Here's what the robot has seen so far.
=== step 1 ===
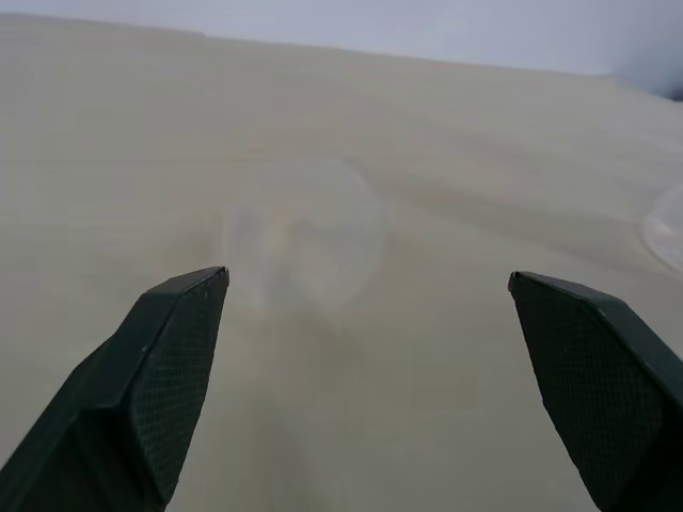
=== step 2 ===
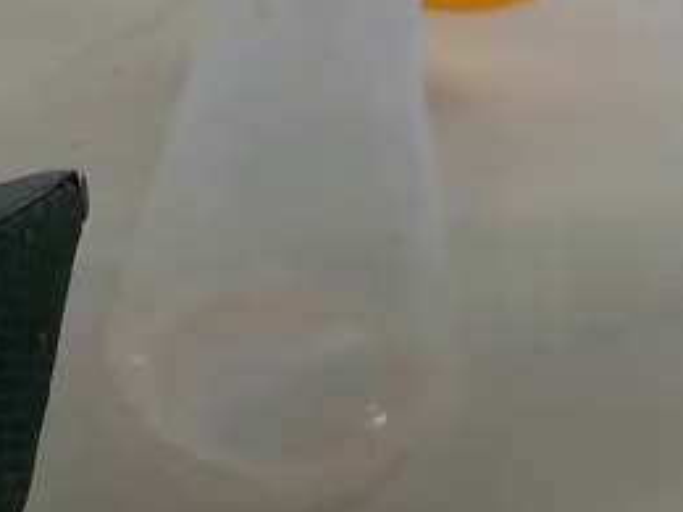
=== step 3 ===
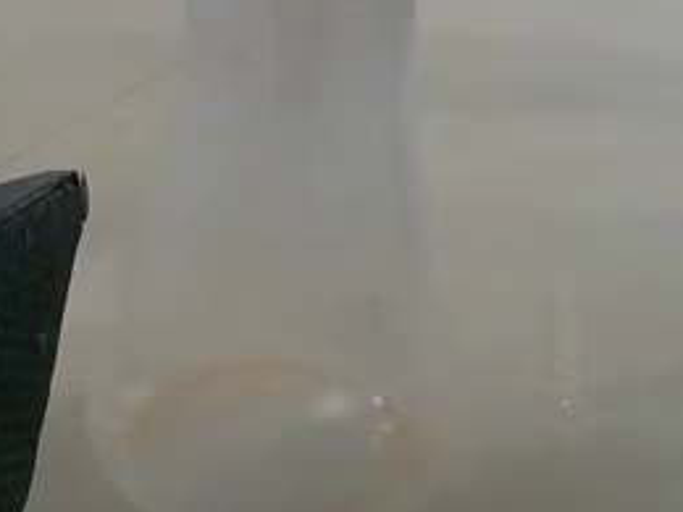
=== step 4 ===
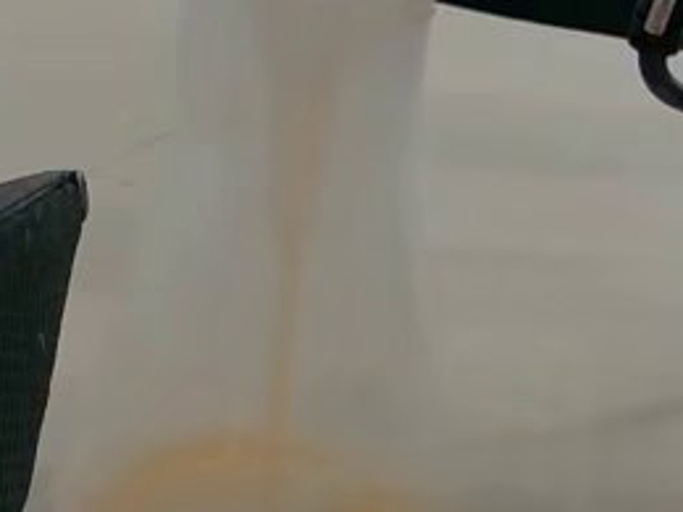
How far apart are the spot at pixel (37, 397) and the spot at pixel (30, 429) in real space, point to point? 0.003 m
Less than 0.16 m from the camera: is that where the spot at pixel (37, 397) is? Yes
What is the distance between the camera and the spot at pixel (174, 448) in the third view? 0.250 m
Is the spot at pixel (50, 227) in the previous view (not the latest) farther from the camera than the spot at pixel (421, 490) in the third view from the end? No
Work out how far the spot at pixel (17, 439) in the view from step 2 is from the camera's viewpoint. 0.083 m
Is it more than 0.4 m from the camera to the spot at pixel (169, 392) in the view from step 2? No
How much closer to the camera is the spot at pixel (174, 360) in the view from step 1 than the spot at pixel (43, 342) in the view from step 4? 0.022 m
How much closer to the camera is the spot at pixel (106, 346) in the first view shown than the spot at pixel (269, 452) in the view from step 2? 0.183 m
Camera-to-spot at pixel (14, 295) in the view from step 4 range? 0.083 m
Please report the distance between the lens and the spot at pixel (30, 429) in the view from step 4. 0.087 m
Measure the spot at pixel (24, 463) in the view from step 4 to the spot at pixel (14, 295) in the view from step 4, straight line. 0.014 m
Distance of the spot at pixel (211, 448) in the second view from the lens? 0.245 m
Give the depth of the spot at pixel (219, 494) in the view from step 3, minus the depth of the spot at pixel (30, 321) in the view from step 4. 0.152 m
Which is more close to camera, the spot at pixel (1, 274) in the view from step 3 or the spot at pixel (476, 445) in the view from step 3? The spot at pixel (1, 274) in the view from step 3
